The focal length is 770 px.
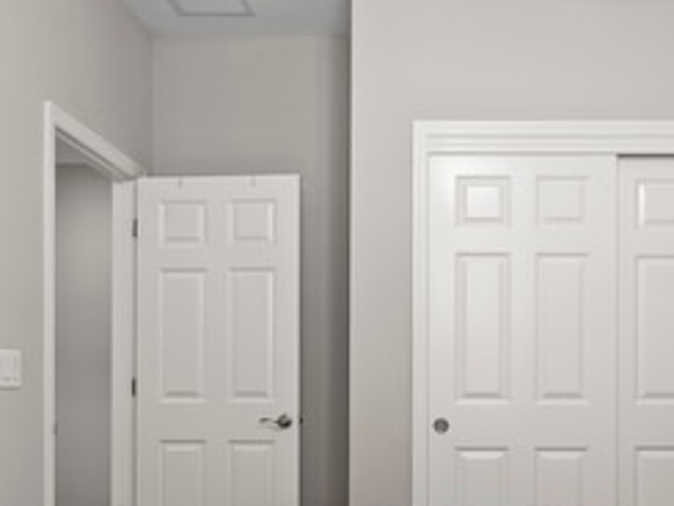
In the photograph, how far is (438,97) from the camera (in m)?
3.32

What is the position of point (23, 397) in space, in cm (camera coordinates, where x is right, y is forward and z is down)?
(-109, 278, 53)

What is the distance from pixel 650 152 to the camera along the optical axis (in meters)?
3.21

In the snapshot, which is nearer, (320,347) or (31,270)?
(31,270)

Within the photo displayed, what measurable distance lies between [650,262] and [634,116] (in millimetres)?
611

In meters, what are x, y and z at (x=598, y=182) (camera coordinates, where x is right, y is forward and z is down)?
(1.10, 3.21, -0.28)

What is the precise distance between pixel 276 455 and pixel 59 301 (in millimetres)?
2755

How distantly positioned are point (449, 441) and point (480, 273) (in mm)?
714

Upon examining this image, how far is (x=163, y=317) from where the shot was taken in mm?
3744

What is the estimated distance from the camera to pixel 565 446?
3.06 metres

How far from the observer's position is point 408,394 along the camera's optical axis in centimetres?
317

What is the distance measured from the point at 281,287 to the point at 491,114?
48.4 inches

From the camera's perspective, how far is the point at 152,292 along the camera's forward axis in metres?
3.76

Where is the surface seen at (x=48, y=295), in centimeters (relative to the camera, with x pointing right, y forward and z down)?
(-106, 300, 18)

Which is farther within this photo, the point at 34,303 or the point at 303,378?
the point at 303,378

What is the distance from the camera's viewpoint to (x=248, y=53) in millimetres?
4199

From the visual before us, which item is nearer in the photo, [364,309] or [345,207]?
[364,309]

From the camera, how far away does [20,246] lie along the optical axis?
2.86 meters

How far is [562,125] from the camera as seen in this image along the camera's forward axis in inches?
127

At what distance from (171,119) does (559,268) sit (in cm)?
217

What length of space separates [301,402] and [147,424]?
0.74m
